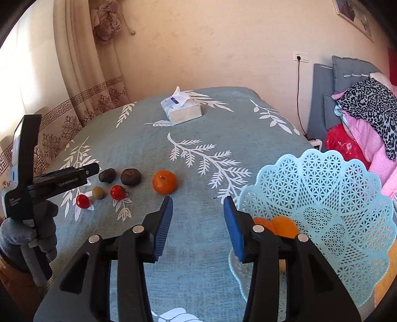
In this image, the spot at pixel [305, 206] is behind the spot at pixel [246, 247] by roughly 4.1 inches.
In this image, the depth of the table seen at [198, 222] is roughly 7.7 inches.
The estimated distance from the table seen at [198, 222] to the spot at pixel [135, 93] is 48.9 inches.
The camera's distance to the spot at pixel [274, 107] comes out to 47.6 inches.
From the lens, the spot at pixel [198, 176] is about 10.3 inches away.
